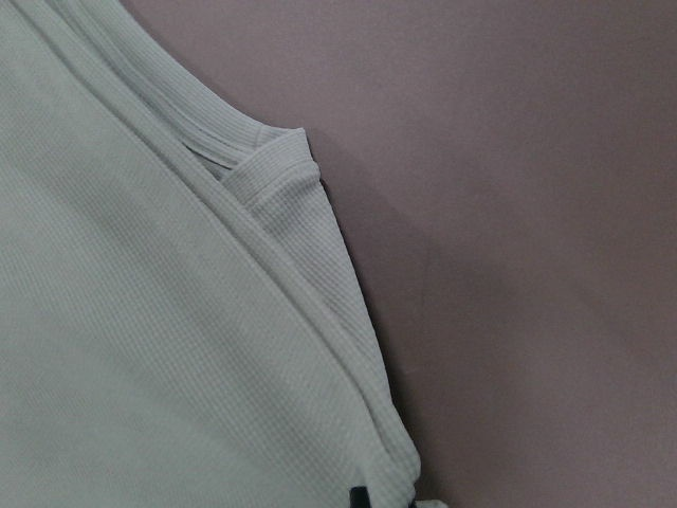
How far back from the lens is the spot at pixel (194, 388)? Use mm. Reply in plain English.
Around 200 mm.
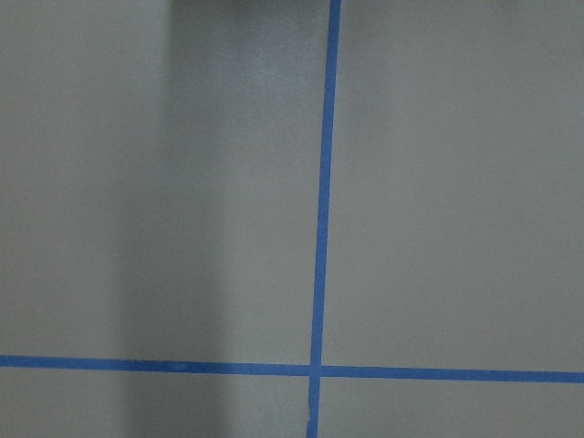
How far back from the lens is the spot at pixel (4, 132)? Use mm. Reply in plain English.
Around 376 mm.
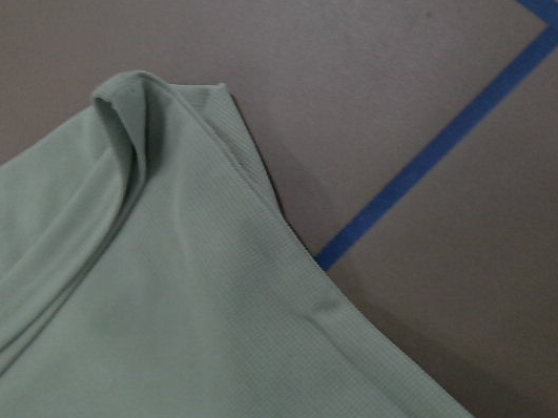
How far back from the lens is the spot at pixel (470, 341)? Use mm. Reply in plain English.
Around 218 mm.
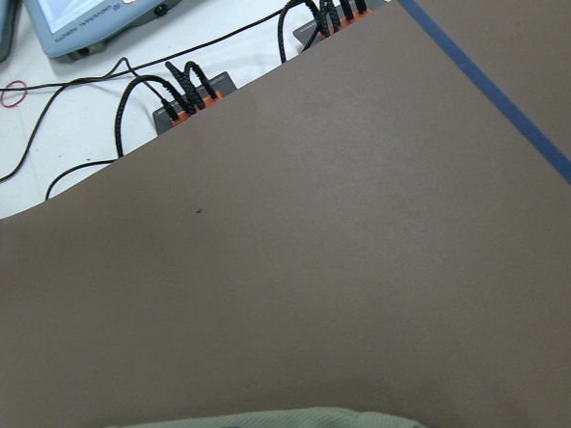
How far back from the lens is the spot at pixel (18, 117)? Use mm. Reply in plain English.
Around 558 mm.
